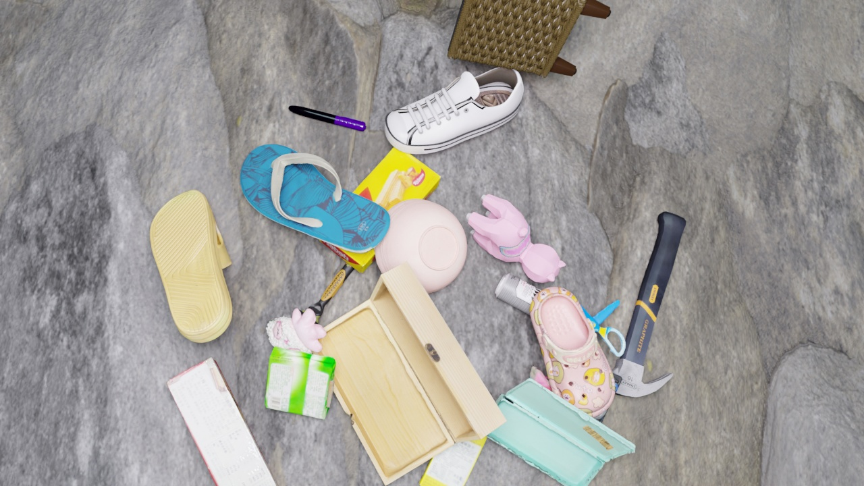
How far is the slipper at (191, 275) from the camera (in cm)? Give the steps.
Edge pixels: (174, 198), (216, 339)
Physical size parallel to the image plane: about 22.3 cm
Size in the image = sqrt((216 - 174)^2 + (339 - 198)^2) = 147 px
Focal length: about 620 px
Distance = focal length * physical size / size in the image = 620 * 22.3 / 147 = 94.1 cm
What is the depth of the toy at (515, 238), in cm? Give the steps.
Edge pixels: (481, 197), (558, 274)
Physical size parallel to the image plane: about 16.9 cm
Size in the image = sqrt((558 - 481)^2 + (274 - 197)^2) = 109 px
Distance = focal length * physical size / size in the image = 620 * 16.9 / 109 = 96.1 cm
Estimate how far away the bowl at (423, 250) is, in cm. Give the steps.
Edge pixels: (388, 230), (465, 262)
Physical size parallel to the image plane: about 12.6 cm
Size in the image = sqrt((465 - 388)^2 + (262 - 230)^2) = 83 px
Distance = focal length * physical size / size in the image = 620 * 12.6 / 83 = 94.1 cm
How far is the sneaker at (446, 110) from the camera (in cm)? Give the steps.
Edge pixels: (387, 140), (522, 81)
Physical size parallel to the image plane: about 23.8 cm
Size in the image = sqrt((522 - 387)^2 + (140 - 81)^2) = 147 px
Distance = focal length * physical size / size in the image = 620 * 23.8 / 147 = 100.4 cm
